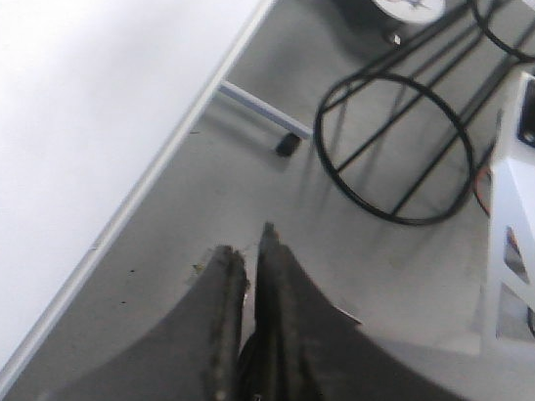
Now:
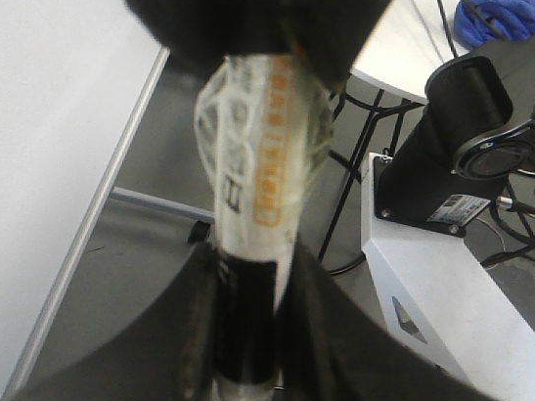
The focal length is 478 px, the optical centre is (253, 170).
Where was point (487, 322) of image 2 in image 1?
out of view
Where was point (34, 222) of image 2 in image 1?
[181, 53]
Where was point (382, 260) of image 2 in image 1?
[512, 183]
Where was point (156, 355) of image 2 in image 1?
on the gripper
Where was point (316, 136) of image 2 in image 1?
moved
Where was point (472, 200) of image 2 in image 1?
out of view
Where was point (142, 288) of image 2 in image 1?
[224, 179]
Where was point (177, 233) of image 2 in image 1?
[267, 139]
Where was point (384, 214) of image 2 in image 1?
[528, 137]
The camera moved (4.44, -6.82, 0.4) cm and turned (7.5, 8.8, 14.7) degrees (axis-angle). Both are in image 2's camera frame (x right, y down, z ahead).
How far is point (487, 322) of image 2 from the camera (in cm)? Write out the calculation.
Same point in image 1: out of view, so can't triangulate
Depth by eye ≈ 48.3 cm
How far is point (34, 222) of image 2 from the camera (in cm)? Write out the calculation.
Same point in image 1: (181, 53)
Lens distortion: small
With the camera's turn undone = (181, 53) rotated by (-7.5, -8.8, -14.7) degrees = (86, 146)
Disparity in y = 146 - 222 = -76 px
Pixels from centre = 146 - 170 = -24 px
Depth = (focal length × move down - pixels from centre × move ahead) / disparity = (478 × (-6.82) - (-24) × 0.4) / (-76) = (-3259.96 - (-9.6)) / (-76) = -3250.36 / (-76) = 42.8 cm
